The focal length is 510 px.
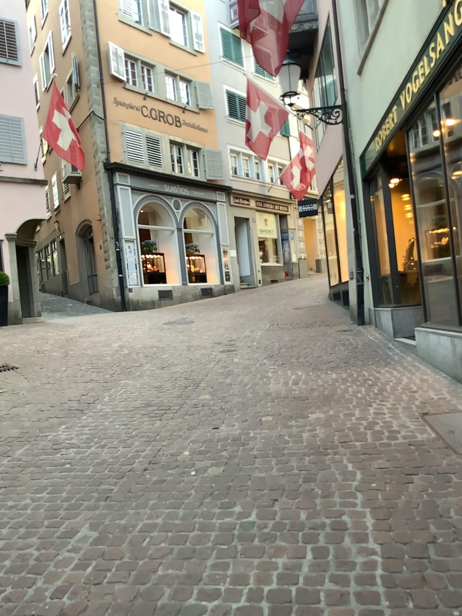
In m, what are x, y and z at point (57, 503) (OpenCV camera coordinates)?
(-1.01, 1.18, 2.99)

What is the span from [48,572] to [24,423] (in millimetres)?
2558

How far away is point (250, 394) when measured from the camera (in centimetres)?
495

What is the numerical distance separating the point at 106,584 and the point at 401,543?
1284mm

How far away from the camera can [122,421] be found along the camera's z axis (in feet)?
14.7

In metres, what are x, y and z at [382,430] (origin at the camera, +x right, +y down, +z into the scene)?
(1.07, 0.91, 3.58)

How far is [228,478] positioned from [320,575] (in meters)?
1.06

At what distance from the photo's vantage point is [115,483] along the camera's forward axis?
318 cm

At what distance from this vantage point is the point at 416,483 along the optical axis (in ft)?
8.98

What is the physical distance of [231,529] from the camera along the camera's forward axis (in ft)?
8.15

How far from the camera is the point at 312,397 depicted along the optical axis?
461cm

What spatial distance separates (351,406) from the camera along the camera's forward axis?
4203 mm

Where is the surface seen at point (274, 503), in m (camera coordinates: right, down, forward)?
(0.23, 1.07, 2.70)

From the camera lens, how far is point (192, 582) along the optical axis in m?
2.12

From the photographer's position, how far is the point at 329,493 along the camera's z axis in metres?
2.73

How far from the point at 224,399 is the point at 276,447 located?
146 cm
